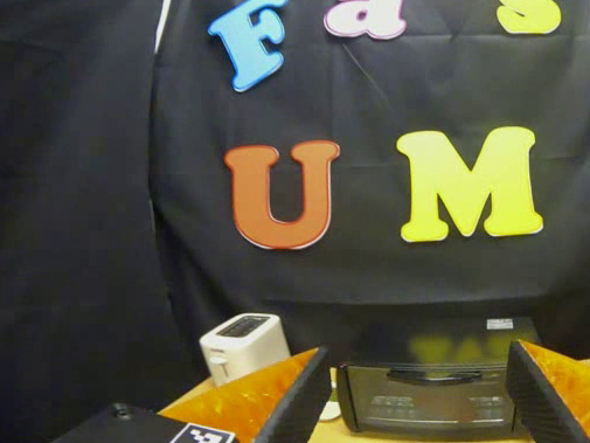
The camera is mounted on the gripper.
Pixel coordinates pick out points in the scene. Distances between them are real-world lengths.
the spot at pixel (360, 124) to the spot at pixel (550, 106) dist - 450 millimetres
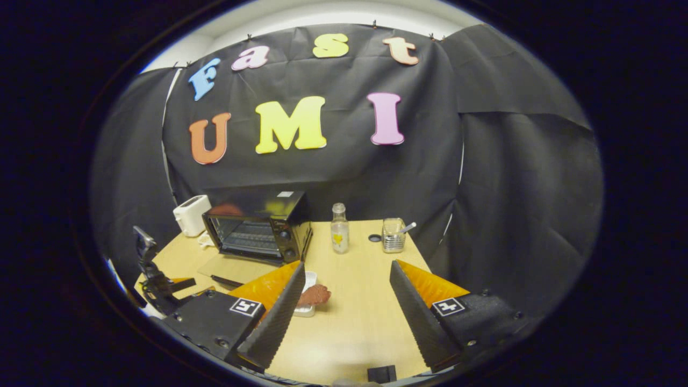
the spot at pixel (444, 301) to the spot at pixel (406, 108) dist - 864 millimetres
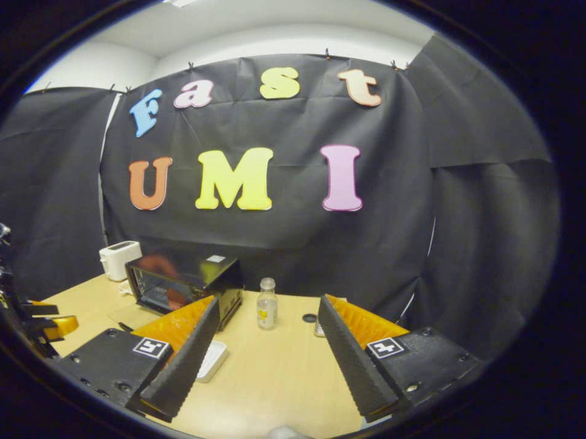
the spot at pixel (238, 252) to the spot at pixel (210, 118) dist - 740 millimetres
